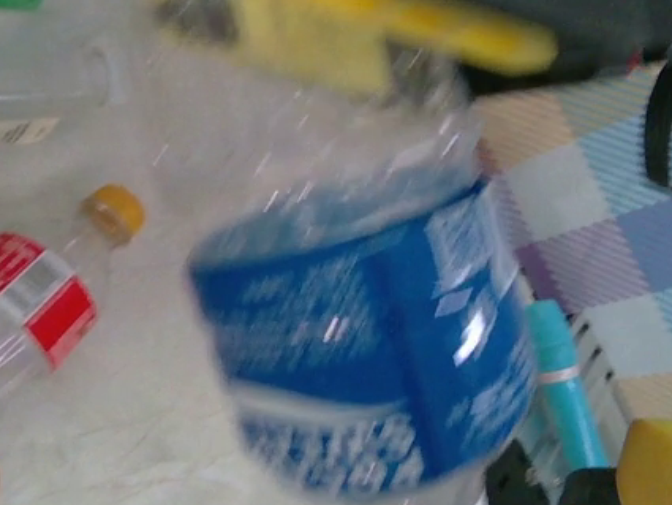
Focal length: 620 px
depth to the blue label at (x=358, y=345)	4.0 in
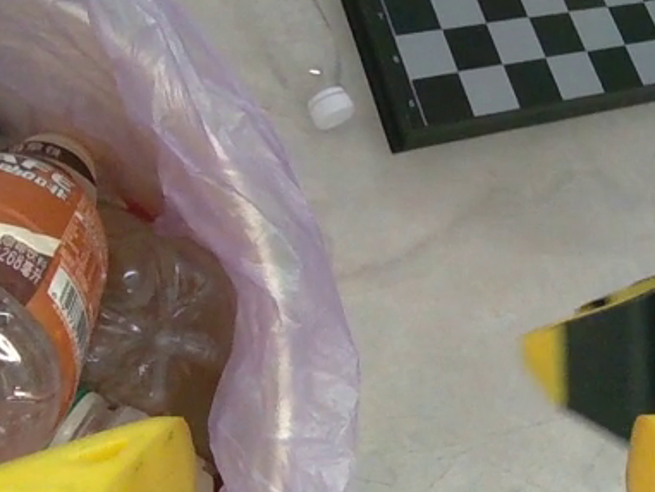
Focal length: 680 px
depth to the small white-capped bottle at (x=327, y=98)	19.3 in
